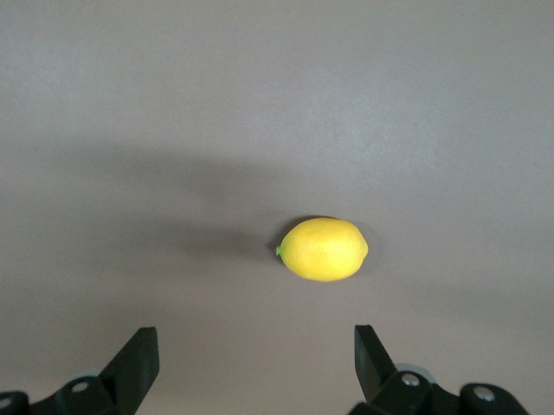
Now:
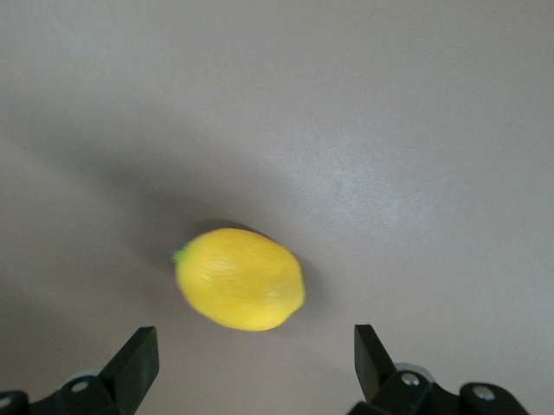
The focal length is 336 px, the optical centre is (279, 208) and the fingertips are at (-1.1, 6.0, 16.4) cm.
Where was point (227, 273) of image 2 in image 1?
[317, 249]
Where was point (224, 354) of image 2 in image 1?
[329, 301]
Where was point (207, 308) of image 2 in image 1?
[311, 274]
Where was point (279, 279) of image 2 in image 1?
[349, 241]
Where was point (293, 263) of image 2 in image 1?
[353, 227]
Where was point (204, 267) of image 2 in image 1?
[302, 251]
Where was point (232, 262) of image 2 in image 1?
[317, 241]
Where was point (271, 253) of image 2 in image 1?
[338, 227]
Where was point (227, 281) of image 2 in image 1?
[318, 254]
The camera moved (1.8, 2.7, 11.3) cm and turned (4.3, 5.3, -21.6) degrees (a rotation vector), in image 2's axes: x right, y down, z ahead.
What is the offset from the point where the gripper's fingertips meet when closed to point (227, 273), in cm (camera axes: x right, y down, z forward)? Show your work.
In image 1: (317, 249)
Lens distortion: small
With the camera's turn undone = (317, 249) rotated by (-4.3, -5.3, 21.6) degrees = (264, 280)
Shift in x = 264 − 227 = 37 px
Pixels from centre = 264 − 279 = -15 px
Depth = (focal length × move right − pixels from centre × move ahead) ÷ shift = (336 × 1.8 − (-15) × 11.3) ÷ 37 = (604.8 − (-169.5)) ÷ 37 = 774.3 ÷ 37 = 20.9 cm
Right of the camera = (x − centre x) × depth ÷ focal length = (227 − 279) × 20.9 ÷ 336 = -3.2 cm
Down from the camera = (y − centre y) × depth ÷ focal length = (273 − 208) × 20.9 ÷ 336 = 4.0 cm
Offset = (right, down, depth) − fingertips = (-3.2, 4.0, 20.9) − (-1.1, 6.0, 16.4) = (-2.1, -2.0, 4.5) cm
Between the fingers? no
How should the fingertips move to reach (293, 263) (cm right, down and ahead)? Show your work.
In image 1: (353, 227)
Lens distortion: small, but the parallax is too slight for a reliable depth
Depth by eye ≈ 23.0 cm
Right of the camera = (x − centre x) × depth ÷ focal length = (293 − 279) × 23.0 ÷ 336 = 1.0 cm
Down from the camera = (y − centre y) × depth ÷ focal length = (263 − 208) × 23.0 ÷ 336 = 3.8 cm
Offset = (right, down, depth) − fingertips = (1.0, 3.8, 23.0) − (-1.1, 6.0, 16.4) = (2.1, -2.2, 6.6) cm
Between the fingers? no
